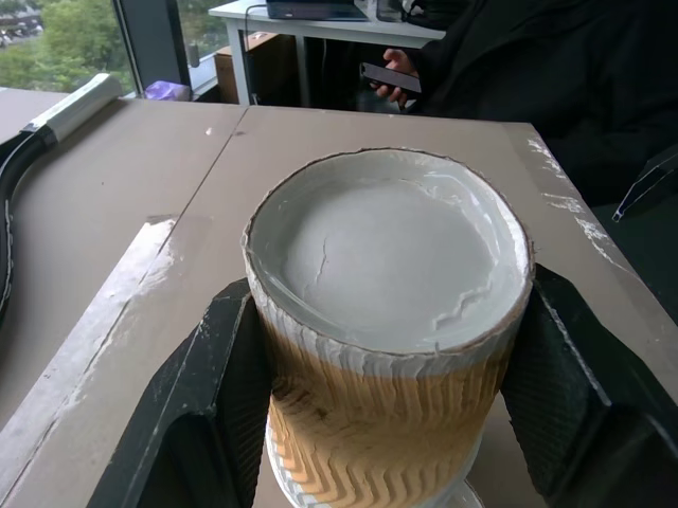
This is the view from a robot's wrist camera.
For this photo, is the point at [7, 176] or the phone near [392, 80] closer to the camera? It's the point at [7, 176].
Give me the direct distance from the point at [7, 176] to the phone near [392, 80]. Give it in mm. My estimate is 729 mm.
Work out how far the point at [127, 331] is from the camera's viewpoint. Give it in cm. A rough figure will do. It's roughly 27 cm from the lens.
